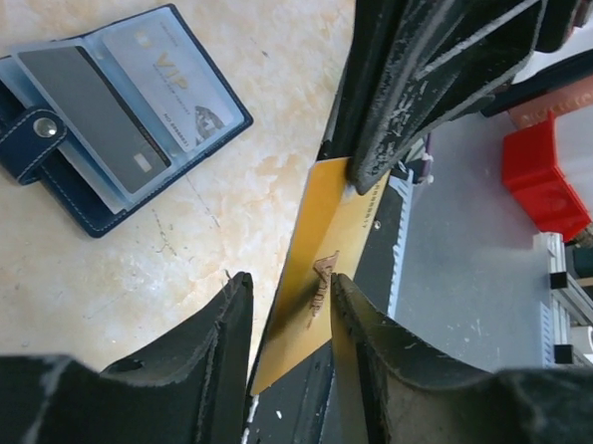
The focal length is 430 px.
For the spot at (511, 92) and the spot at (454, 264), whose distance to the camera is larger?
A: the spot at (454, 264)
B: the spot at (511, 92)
B
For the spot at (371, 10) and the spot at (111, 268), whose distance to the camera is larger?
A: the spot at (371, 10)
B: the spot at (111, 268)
B
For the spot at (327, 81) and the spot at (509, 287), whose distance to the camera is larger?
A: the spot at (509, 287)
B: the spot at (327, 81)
A
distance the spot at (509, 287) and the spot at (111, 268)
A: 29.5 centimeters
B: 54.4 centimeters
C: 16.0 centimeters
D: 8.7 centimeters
B
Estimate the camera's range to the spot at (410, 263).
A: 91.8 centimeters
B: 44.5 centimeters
B
